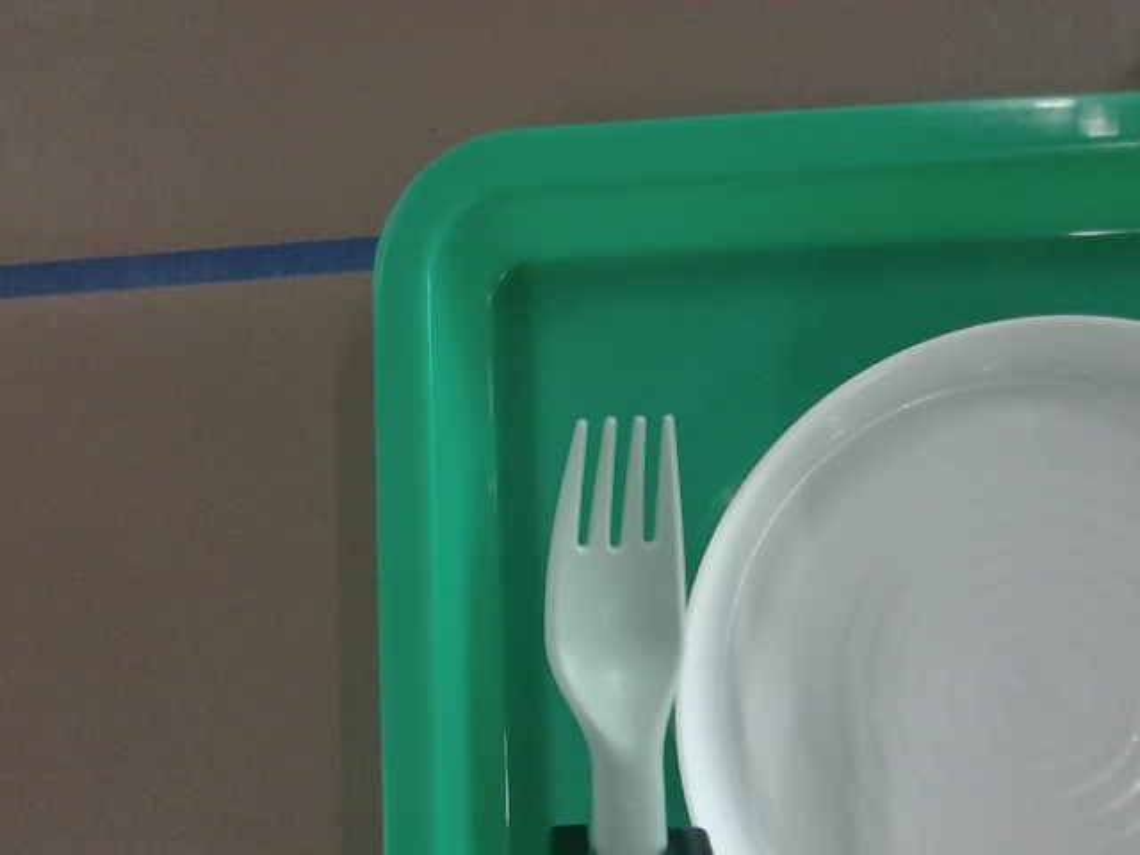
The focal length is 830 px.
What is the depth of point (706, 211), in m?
0.179
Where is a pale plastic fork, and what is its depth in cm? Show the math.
Position in the image: (613, 606)
Edge pixels: (545, 635), (683, 635)
Span in pixels = 683 - 545 = 138 px
Real span ~ 2.4 cm
Depth = focal length * real span / span in pixels = 830 * 2.4 / 138 = 14.4 cm
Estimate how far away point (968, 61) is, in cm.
20.6
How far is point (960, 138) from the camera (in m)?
0.168
